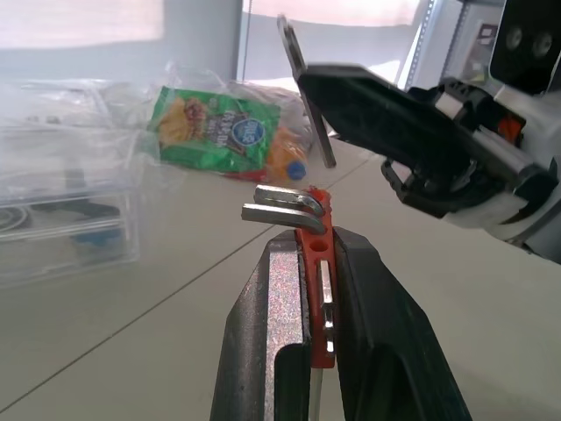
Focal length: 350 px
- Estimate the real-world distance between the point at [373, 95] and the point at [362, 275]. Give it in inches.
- About 3.5 in.
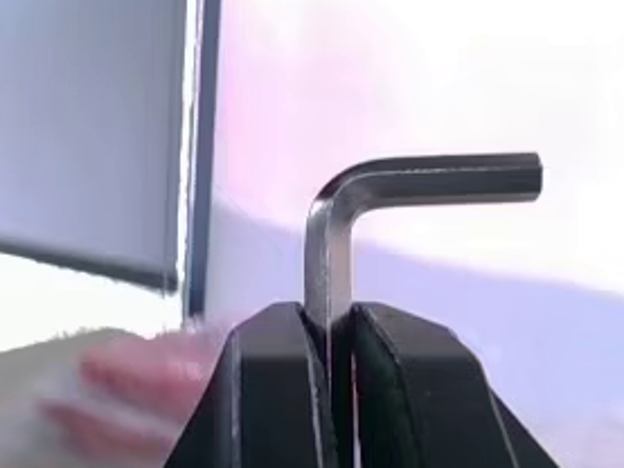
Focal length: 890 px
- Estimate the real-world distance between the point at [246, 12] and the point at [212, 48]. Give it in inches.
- About 2.1 in.
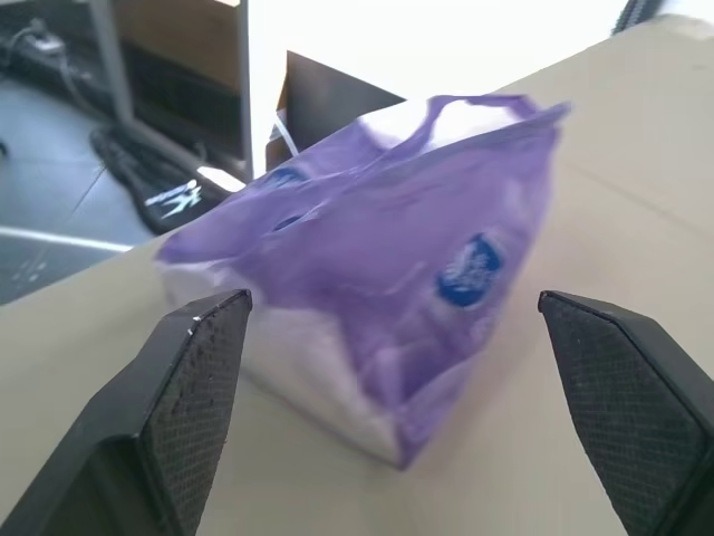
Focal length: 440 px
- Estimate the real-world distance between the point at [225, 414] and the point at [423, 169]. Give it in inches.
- About 3.3 in.
